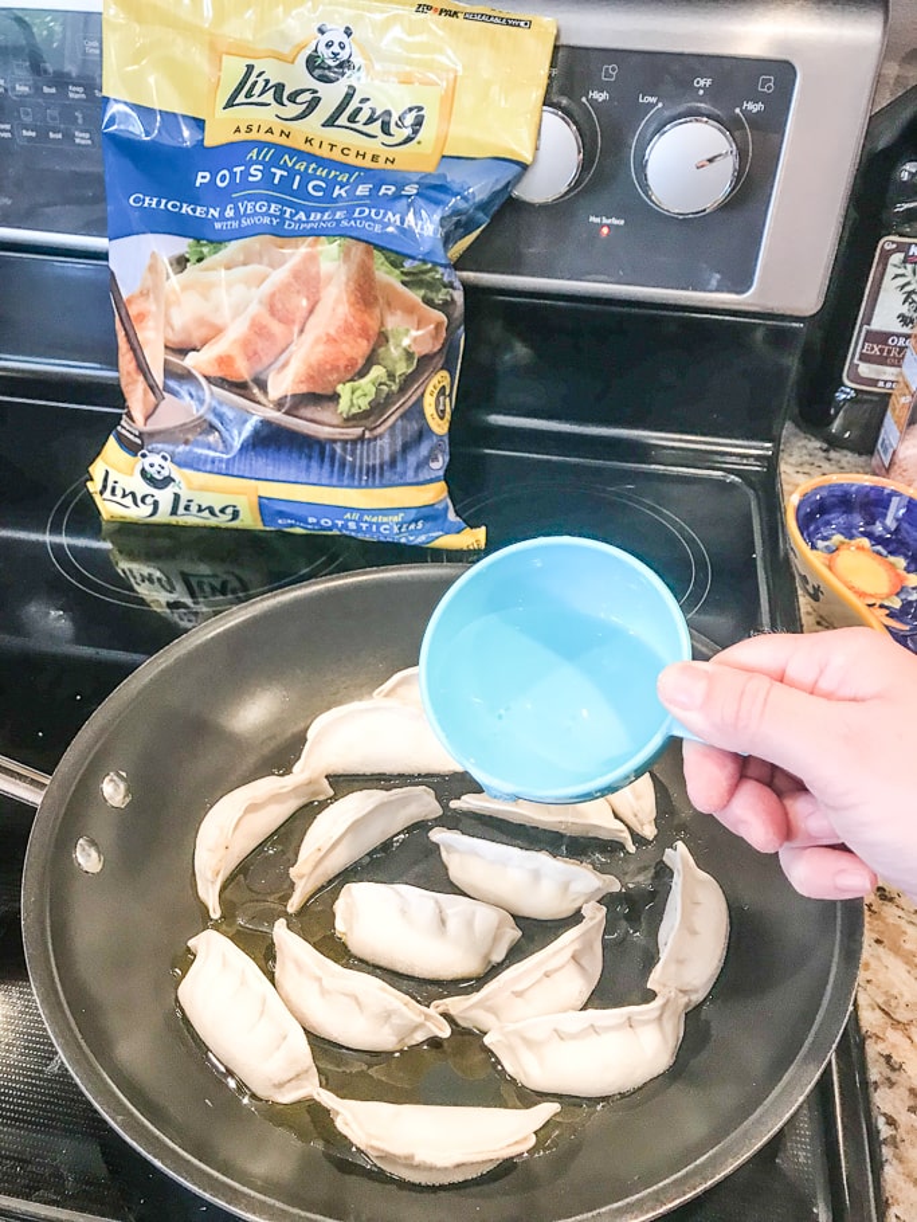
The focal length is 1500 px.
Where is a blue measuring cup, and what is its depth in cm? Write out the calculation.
Position in the image: (552, 668)
Edges: (485, 788), (622, 552)
Size in the image = sqrt((622 - 485)^2 + (788 - 552)^2) = 273 px
Physical size ≈ 9.0 cm
Distance = focal length * physical size / size in the image = 1500 * 9.0 / 273 = 49.5 cm
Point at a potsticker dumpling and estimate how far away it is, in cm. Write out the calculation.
Position in the image: (437, 1136)
Edges: (340, 1131), (533, 1142)
Size in the image = sqrt((533 - 340)^2 + (1142 - 1131)^2) = 193 px
Physical size ≈ 5.8 cm
Distance = focal length * physical size / size in the image = 1500 * 5.8 / 193 = 45.1 cm
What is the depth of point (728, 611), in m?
0.582
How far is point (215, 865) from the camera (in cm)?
52.1
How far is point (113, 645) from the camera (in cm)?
57.2
